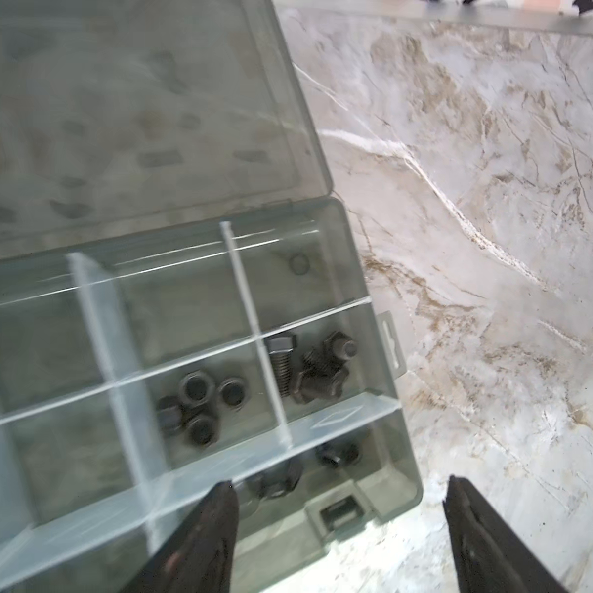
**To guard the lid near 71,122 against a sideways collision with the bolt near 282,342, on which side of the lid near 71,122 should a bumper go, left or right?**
Right

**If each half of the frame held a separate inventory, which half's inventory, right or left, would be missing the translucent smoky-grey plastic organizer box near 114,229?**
Right

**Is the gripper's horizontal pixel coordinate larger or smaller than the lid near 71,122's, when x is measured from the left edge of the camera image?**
Larger

